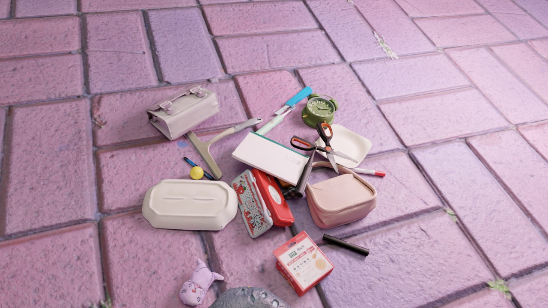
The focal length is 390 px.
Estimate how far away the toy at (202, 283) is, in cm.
95.9
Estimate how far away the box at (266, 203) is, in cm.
113.4
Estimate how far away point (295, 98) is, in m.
1.430
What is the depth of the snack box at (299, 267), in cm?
102.7
